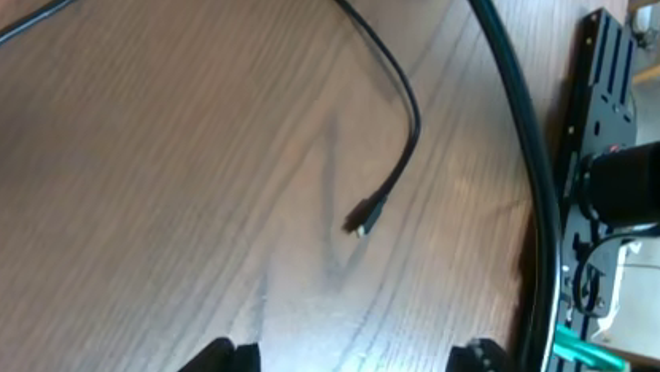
* **farther one between the spot at 24,65 and the spot at 357,73:** spot at 357,73
* **camera-to-spot at 108,126 distance (millimetres):** 277
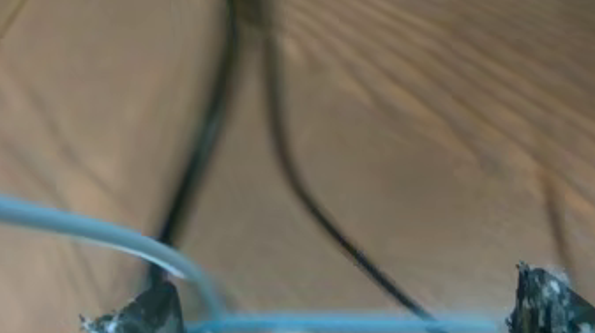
* **farther one between the spot at 37,178 and the spot at 292,99:** spot at 37,178
* **camera-to-spot at 9,194 distance (millimetres):** 632
